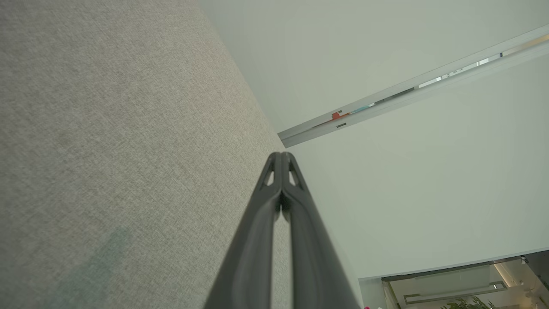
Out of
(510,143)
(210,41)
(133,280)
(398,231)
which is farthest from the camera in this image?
(398,231)

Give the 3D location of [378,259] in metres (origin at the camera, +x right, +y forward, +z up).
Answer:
(0.548, 1.086, -0.592)

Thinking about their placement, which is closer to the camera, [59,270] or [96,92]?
[59,270]

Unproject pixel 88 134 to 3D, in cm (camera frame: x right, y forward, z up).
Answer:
(-12.8, 13.9, 0.9)

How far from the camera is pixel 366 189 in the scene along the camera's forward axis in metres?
0.874

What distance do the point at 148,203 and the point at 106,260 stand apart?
44mm

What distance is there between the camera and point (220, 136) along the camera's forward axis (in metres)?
0.261

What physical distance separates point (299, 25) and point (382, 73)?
0.295 metres

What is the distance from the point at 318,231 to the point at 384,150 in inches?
32.00

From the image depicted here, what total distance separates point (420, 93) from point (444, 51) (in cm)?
13.0

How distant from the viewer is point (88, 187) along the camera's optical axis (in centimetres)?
13.0

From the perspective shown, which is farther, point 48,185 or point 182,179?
point 182,179

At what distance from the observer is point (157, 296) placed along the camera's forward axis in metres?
0.145

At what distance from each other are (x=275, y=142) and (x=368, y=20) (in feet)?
1.512

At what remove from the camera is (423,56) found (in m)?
0.601

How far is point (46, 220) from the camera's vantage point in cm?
10.8

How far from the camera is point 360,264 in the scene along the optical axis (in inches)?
44.59

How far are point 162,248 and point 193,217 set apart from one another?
3.6 cm

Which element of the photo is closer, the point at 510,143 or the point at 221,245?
the point at 221,245

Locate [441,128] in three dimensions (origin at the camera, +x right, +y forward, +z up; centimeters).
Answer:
(56.6, 69.9, 6.3)

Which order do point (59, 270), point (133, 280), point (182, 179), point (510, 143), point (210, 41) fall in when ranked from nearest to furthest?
point (59, 270) → point (133, 280) → point (182, 179) → point (210, 41) → point (510, 143)

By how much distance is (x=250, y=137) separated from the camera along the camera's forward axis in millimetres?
330

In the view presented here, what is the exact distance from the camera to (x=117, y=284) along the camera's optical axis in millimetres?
127
